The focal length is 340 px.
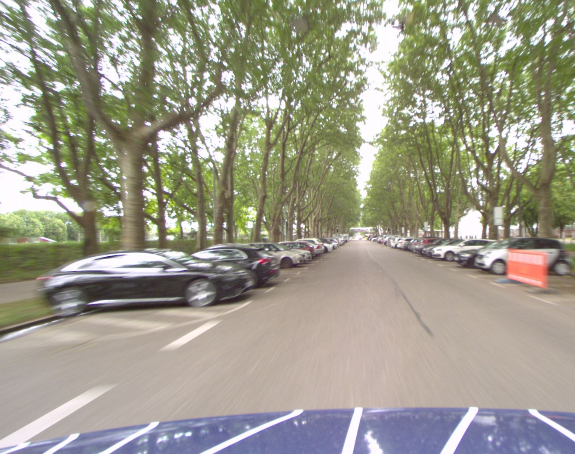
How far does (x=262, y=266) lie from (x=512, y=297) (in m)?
7.39

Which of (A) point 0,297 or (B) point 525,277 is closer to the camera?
(B) point 525,277

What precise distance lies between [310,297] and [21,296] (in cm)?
986

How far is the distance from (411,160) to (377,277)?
1818 inches

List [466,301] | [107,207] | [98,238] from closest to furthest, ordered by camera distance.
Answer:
[466,301]
[98,238]
[107,207]

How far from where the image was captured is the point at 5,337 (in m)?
8.15

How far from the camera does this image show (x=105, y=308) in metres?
9.11

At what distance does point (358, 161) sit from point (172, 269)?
167 ft

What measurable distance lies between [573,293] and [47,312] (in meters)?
13.7

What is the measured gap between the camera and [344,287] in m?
11.1

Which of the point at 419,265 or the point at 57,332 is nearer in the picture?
the point at 57,332

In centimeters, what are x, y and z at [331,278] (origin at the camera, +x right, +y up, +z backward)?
(194, -210, -1383)

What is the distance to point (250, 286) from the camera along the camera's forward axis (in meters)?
9.46

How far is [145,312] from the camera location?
9.73 m

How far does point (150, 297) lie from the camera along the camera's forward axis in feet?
28.9

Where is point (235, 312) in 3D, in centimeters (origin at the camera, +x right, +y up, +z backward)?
(-109, -202, -834)

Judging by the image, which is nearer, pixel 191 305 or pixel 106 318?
pixel 191 305

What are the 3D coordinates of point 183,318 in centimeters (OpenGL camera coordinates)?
(-222, -210, -837)

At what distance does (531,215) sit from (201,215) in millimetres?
65252

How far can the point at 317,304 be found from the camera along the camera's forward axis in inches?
336

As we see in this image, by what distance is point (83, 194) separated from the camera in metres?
21.7

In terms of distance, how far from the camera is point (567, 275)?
36.6ft

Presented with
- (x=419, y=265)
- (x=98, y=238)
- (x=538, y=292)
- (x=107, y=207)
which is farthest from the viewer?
(x=107, y=207)
